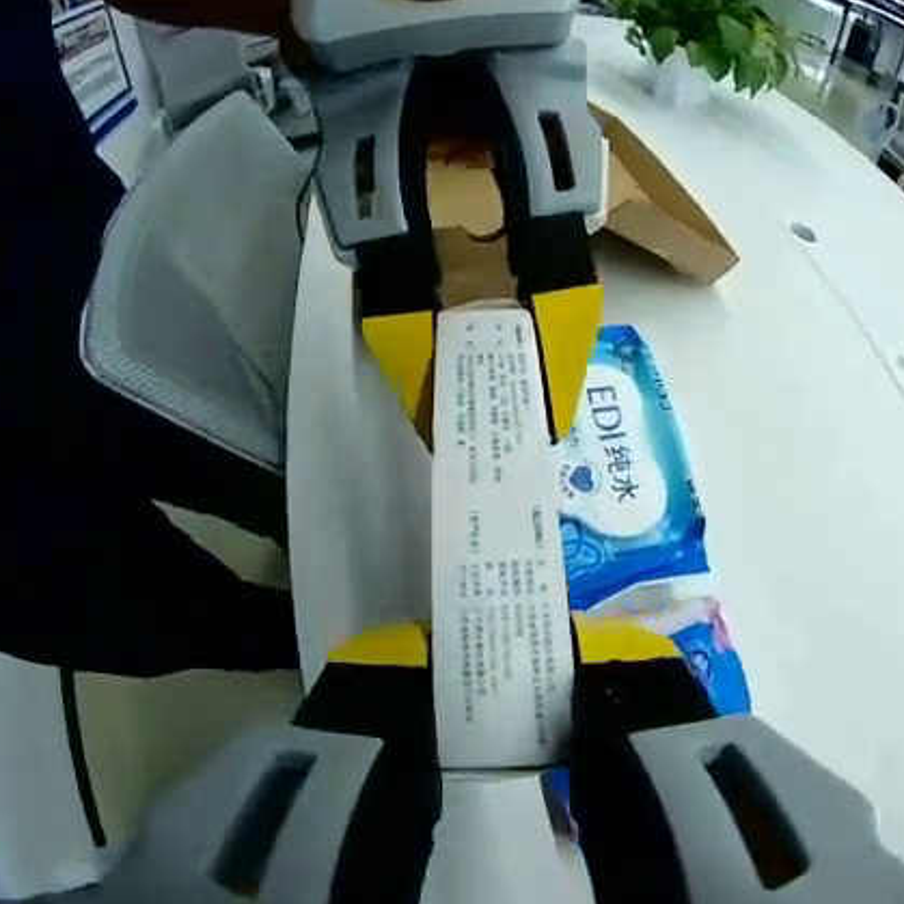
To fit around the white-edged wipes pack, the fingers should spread 3 centimeters.
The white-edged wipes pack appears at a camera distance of 9 centimeters.
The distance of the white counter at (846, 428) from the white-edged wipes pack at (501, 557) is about 37 centimeters.
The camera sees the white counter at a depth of 31 centimeters.
